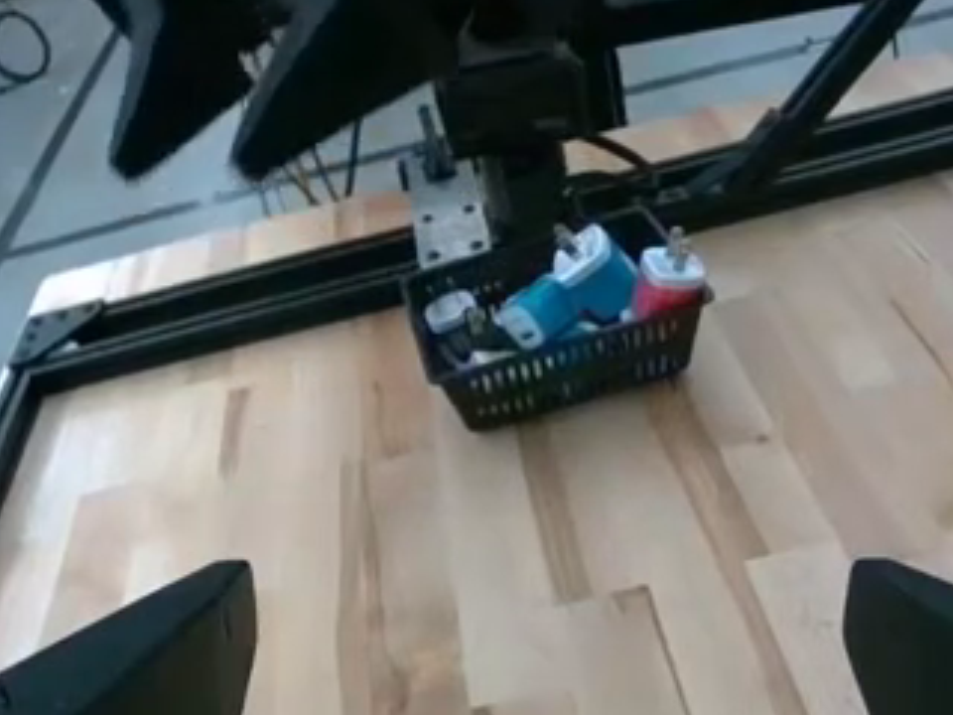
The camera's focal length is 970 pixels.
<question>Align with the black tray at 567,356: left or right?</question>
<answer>right</answer>
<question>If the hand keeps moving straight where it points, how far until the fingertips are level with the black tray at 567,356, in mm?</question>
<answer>393 millimetres</answer>
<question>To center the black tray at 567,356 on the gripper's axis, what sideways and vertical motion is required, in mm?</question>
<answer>41 millimetres right, then 83 millimetres down</answer>
